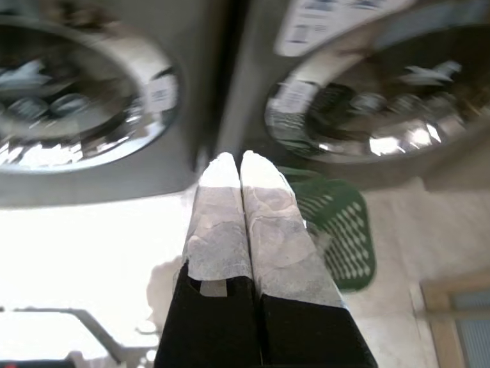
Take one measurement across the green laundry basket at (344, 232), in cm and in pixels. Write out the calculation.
Real span ≈ 29.0 cm
Edges: (315, 172), (369, 282)
Apparent span = √((369 − 315)² + (282 − 172)²) = 123 px
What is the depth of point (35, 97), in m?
0.740
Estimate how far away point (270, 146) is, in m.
0.985
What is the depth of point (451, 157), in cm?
123.9
